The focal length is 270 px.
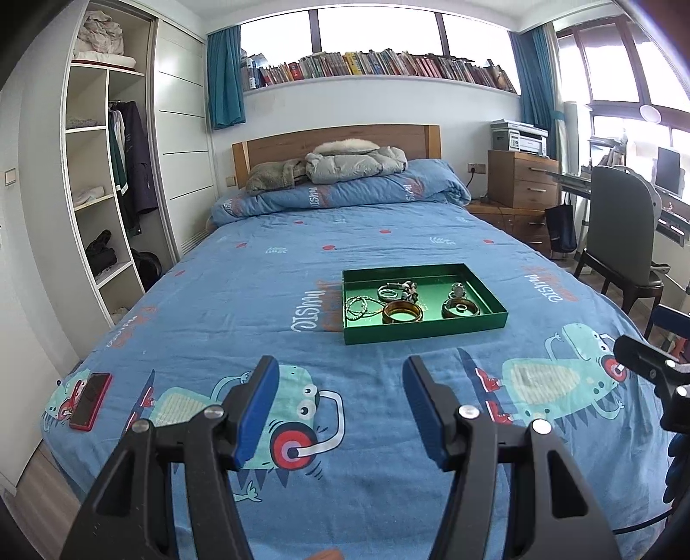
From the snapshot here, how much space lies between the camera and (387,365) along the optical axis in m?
0.386

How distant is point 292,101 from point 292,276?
1680 millimetres

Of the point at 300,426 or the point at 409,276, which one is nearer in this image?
the point at 300,426

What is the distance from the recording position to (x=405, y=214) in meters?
1.214

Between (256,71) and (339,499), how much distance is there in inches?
94.52

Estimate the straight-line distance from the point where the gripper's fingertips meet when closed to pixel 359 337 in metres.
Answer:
0.301

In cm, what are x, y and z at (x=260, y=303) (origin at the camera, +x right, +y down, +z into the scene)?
(-18.3, 3.0, 57.9)

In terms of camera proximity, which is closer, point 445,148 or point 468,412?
point 468,412

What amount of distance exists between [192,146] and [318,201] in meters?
1.092

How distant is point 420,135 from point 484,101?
2.393 feet

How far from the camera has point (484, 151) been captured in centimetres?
174.1

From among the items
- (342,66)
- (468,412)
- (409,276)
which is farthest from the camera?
(342,66)

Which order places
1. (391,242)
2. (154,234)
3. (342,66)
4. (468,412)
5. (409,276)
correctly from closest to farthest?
1. (468,412)
2. (409,276)
3. (391,242)
4. (154,234)
5. (342,66)

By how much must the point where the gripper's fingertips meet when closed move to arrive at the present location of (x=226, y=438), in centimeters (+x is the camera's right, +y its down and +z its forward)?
(-3.6, 1.3, -6.2)

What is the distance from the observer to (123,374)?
1.303ft

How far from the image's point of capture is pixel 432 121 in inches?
65.33

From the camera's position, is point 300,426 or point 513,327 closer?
point 300,426

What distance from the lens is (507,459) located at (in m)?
0.061

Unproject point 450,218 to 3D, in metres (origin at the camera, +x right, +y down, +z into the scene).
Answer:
(0.513, -0.337, 1.137)

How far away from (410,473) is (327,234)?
86.8 cm

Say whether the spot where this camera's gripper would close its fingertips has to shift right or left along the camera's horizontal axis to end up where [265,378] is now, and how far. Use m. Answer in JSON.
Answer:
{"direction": "left", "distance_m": 0.031}

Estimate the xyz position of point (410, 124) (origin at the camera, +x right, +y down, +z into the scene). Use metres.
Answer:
(0.511, -1.234, 1.639)

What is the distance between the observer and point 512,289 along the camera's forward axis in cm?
53.2

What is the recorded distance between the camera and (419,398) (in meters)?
0.093

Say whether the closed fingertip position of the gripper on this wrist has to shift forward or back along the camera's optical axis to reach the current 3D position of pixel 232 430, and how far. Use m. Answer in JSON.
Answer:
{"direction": "back", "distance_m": 0.060}

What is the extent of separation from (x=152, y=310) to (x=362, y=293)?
594 mm

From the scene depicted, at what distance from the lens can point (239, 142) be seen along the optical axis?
1.700m
